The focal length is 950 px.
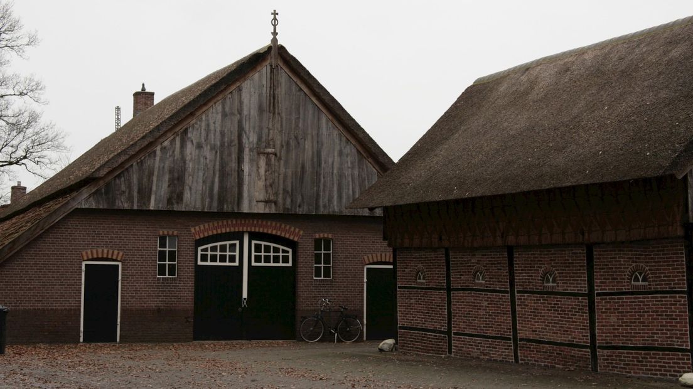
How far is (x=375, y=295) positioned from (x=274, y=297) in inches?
108

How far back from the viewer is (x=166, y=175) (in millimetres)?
22594

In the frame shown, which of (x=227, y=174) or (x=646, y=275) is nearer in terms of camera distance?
(x=646, y=275)

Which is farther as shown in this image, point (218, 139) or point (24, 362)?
point (218, 139)

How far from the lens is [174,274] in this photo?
22750mm

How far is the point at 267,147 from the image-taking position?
941 inches

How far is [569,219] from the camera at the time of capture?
15828 mm

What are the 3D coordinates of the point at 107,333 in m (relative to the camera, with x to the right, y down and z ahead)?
(-5.54, 3.21, 21.98)

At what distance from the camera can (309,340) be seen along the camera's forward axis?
23.9 meters

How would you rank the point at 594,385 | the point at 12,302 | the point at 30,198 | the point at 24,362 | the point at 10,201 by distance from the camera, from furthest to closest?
the point at 10,201 > the point at 30,198 > the point at 12,302 > the point at 24,362 > the point at 594,385

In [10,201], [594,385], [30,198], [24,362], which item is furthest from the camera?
[10,201]

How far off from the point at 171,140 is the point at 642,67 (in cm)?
1113

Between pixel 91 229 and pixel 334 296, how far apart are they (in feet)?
20.9

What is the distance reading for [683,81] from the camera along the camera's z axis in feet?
50.7

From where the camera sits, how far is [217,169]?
23234 millimetres

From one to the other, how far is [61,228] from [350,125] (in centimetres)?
764

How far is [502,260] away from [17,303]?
10.8 meters

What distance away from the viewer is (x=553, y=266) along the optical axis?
1631cm

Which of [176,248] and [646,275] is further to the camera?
[176,248]

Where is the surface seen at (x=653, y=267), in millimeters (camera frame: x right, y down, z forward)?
(4678, 1116, 14508)

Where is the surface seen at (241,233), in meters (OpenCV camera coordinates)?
(-2.60, 0.96, 23.64)

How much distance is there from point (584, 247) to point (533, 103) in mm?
4249

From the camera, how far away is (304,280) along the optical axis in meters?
24.1
